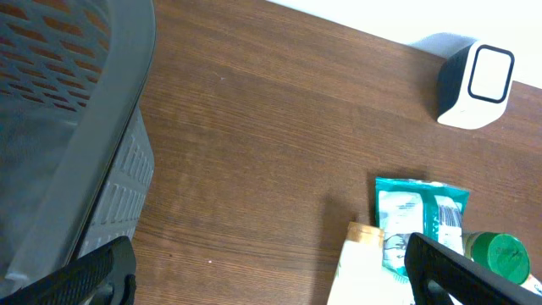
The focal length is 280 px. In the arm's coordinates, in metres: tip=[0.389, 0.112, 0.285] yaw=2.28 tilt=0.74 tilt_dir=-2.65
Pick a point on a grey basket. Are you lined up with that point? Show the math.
Grey basket: at (78, 42)
Going straight down, the gripper lands at: (230, 232)
Offset right in the image ≈ -0.129 m
Offset up in the image ≈ 0.141 m
Image right, in the arm's axes = (cos(yaw), sin(yaw)) = (cos(2.28), sin(2.28)) = (-0.651, 0.759)
Image up, in the arm's axes = (-sin(yaw), cos(yaw)) = (-0.759, -0.651)
Move = offset right * image right + offset up * image up = -0.129 * (-0.651, 0.759) + 0.141 * (-0.759, -0.651) = (-0.023, -0.190) m
Target = tip + move = (0.389, 0.112) + (-0.023, -0.190) = (0.366, -0.078) m
Length of the move = sqrt((-0.023)^2 + (-0.190)^2) = 0.191 m
Lined up (within 0.02 m)? 0.191 >= 0.02, so no
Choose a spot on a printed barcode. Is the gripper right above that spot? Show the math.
Printed barcode: at (449, 213)
Going straight down, the gripper lands at: (230, 232)
Offset right in the image ≈ 0.313 m
Offset up in the image ≈ 0.028 m
Image right, in the arm's axes = (cos(yaw), sin(yaw)) = (cos(2.28), sin(2.28)) = (-0.651, 0.759)
Image up, in the arm's axes = (-sin(yaw), cos(yaw)) = (-0.759, -0.651)
Move = offset right * image right + offset up * image up = 0.313 * (-0.651, 0.759) + 0.028 * (-0.759, -0.651) = (-0.225, 0.219) m
Target = tip + move = (0.389, 0.112) + (-0.225, 0.219) = (0.164, 0.331) m
Length of the move = sqrt((-0.225)^2 + 0.219^2) = 0.314 m
Lined up (within 0.02 m)? 0.314 >= 0.02, so no
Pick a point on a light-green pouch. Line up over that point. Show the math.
Light-green pouch: at (420, 206)
Going straight down, the gripper lands at: (230, 232)
Offset right in the image ≈ 0.276 m
Offset up in the image ≈ 0.039 m
Image right, in the arm's axes = (cos(yaw), sin(yaw)) = (cos(2.28), sin(2.28)) = (-0.651, 0.759)
Image up, in the arm's axes = (-sin(yaw), cos(yaw)) = (-0.759, -0.651)
Move = offset right * image right + offset up * image up = 0.276 * (-0.651, 0.759) + 0.039 * (-0.759, -0.651) = (-0.209, 0.184) m
Target = tip + move = (0.389, 0.112) + (-0.209, 0.184) = (0.180, 0.296) m
Length of the move = sqrt((-0.209)^2 + 0.184^2) = 0.278 m
Lined up before the move (within 0.02 m)? 0.278 >= 0.02, so no
